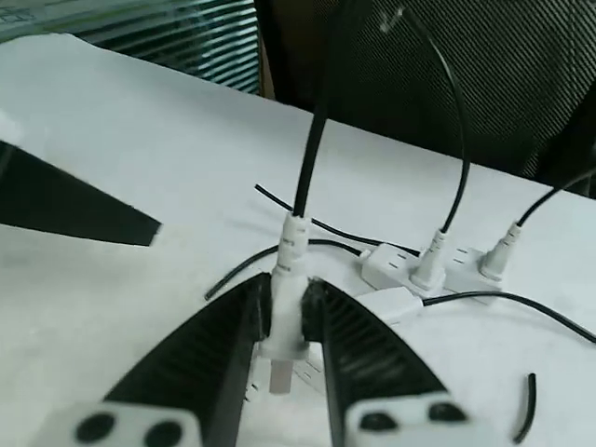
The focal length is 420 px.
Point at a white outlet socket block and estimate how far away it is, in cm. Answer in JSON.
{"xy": [462, 265], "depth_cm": 28.1}
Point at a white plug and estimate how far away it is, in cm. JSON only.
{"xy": [284, 346], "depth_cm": 13.6}
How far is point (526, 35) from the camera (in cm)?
34.3
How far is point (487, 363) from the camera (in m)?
0.248
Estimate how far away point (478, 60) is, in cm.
36.7
